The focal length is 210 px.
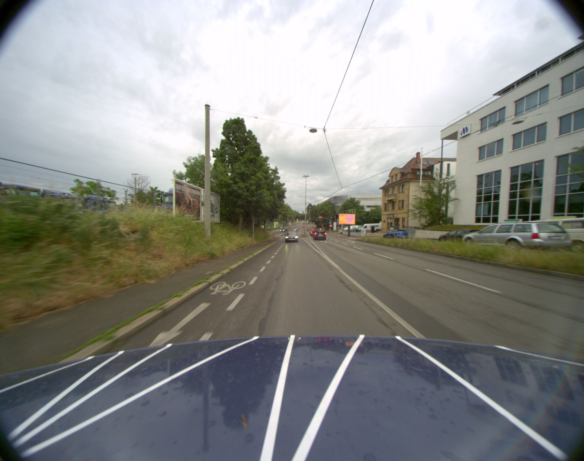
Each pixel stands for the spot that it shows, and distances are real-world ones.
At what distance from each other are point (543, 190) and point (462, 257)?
56.5 feet

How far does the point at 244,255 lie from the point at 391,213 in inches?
1651

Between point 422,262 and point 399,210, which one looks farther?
point 399,210

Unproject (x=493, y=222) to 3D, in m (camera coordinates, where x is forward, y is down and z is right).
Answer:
(23.69, -1.22, 23.10)

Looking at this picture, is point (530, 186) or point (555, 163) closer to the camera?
point (555, 163)

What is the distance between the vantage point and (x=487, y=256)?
954 cm

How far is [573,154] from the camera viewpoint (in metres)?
17.2

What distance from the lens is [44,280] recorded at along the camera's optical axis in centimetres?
431

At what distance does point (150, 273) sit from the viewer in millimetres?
6177

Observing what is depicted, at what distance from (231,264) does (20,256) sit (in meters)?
6.31

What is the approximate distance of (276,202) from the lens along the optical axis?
2830 centimetres

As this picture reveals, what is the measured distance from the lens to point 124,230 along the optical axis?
865cm

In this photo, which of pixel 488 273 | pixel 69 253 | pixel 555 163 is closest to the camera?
pixel 69 253

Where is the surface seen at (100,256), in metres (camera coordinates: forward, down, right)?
(5.66, 0.66, -5.32)

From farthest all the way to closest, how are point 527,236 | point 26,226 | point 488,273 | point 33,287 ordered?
point 527,236, point 488,273, point 26,226, point 33,287

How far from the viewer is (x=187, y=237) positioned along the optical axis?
11241mm

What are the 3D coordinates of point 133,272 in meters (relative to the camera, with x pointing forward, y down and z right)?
(5.93, 1.16, -4.61)

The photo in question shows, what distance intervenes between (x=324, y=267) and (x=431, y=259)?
7317 millimetres

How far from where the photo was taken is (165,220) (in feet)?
38.1

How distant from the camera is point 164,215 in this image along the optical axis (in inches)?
468

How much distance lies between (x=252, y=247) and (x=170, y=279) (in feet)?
42.0

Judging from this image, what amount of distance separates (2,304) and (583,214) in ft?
103

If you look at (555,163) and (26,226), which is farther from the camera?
(555,163)
